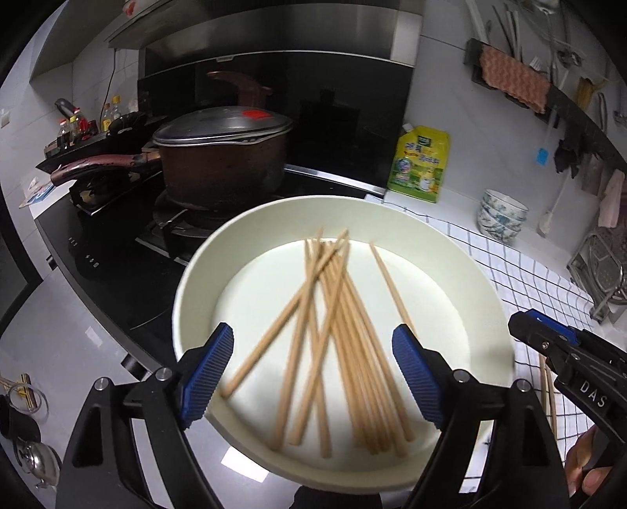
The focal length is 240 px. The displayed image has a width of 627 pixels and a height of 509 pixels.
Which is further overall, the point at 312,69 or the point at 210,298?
the point at 312,69

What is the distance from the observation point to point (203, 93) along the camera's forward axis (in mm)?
481

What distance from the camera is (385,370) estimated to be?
182 mm

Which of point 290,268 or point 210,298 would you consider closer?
point 210,298

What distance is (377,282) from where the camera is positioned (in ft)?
0.86

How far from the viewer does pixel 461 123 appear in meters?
0.40

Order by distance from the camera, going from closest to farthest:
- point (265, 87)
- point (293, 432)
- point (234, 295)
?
point (293, 432)
point (234, 295)
point (265, 87)

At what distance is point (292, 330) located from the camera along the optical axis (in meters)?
0.21

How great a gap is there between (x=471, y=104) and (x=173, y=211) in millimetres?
618

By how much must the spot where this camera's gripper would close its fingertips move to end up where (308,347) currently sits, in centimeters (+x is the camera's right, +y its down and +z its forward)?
(-0.4, 3.7, 6.4)

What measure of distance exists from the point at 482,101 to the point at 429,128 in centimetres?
16.1

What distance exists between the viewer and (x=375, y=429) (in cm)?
14.2

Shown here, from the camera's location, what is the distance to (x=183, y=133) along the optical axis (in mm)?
208

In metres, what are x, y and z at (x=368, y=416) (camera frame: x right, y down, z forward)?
(0.042, 0.116, 0.151)

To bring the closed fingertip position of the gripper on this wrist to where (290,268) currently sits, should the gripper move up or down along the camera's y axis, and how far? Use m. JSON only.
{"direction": "up", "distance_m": 0.028}

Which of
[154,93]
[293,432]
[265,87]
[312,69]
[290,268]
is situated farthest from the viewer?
[154,93]

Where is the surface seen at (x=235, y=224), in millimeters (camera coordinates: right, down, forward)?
(-75, -37, 222)

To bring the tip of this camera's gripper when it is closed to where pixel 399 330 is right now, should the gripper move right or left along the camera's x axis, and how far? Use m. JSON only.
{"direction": "right", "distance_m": 0.041}

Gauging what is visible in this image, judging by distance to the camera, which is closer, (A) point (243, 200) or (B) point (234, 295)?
(B) point (234, 295)

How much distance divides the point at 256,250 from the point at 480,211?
0.47 meters

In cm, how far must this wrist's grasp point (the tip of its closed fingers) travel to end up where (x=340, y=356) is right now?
7.3

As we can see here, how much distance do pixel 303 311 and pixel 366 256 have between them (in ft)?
0.39

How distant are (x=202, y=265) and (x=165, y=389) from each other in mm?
137

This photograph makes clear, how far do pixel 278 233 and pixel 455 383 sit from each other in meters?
0.24

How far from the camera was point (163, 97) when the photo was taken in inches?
20.14

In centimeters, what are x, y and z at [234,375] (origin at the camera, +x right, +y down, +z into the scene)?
(-6.0, 8.6, 16.2)

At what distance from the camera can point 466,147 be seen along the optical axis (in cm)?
43.1
